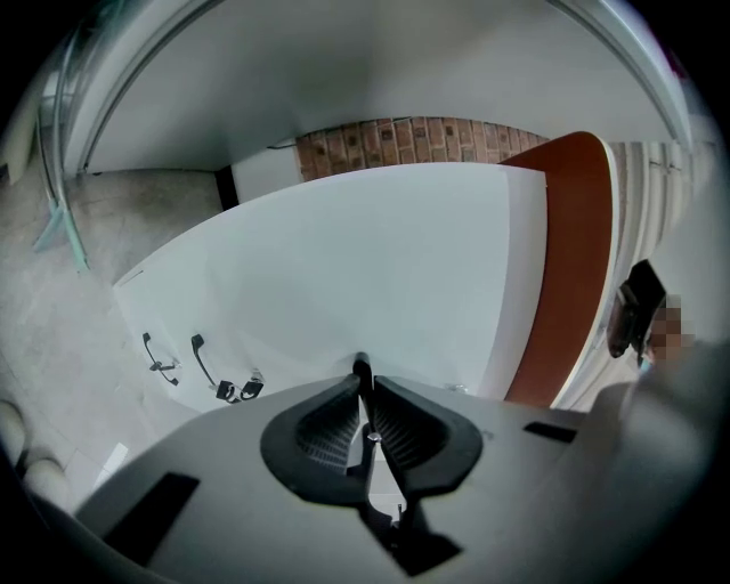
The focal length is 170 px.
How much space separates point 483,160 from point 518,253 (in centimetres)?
70.7

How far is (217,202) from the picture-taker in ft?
1.744

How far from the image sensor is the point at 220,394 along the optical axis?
0.134 m

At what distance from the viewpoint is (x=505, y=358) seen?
0.476 ft

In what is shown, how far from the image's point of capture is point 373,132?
489mm

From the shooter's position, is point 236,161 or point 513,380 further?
point 236,161

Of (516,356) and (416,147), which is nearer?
(516,356)

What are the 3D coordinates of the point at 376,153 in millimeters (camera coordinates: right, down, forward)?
(41, -491, 523)

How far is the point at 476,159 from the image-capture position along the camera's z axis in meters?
0.503

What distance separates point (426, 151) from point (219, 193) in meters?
0.843

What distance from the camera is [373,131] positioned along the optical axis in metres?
0.487

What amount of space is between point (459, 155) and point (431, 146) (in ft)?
0.369

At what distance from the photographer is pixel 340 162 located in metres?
0.542

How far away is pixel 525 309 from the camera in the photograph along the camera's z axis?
12.7 cm

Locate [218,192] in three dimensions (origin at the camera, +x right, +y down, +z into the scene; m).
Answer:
(-0.618, -0.411, 0.534)

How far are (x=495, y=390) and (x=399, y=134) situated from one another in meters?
0.758
